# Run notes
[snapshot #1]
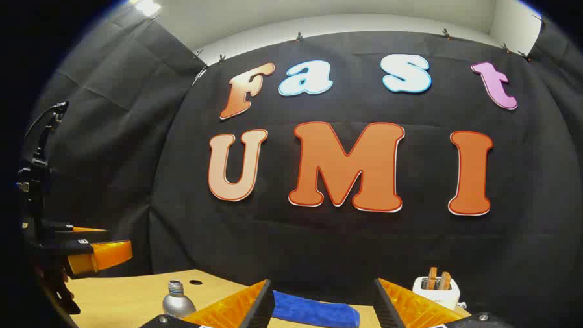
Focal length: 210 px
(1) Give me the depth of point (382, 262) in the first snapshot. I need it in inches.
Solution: 21.0 in
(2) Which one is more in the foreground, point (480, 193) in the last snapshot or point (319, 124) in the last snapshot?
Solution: point (480, 193) in the last snapshot
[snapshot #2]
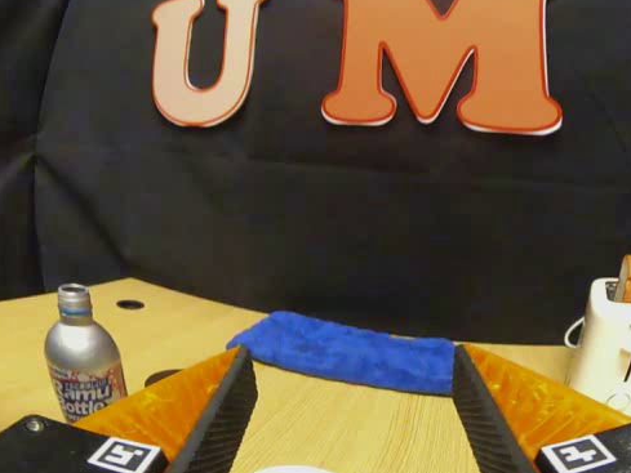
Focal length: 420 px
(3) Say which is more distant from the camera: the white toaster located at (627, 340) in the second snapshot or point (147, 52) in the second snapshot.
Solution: point (147, 52) in the second snapshot
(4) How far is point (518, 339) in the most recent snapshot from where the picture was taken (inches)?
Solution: 24.3 in
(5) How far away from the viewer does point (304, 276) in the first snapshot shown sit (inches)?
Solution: 24.3 in
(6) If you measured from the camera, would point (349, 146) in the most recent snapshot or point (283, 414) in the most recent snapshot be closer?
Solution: point (283, 414) in the most recent snapshot
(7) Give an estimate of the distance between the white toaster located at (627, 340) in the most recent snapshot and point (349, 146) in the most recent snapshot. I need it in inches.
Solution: 20.3 in
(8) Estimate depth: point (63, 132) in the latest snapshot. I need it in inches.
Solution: 34.3 in
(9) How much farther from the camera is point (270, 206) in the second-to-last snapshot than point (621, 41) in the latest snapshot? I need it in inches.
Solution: 12.8 in
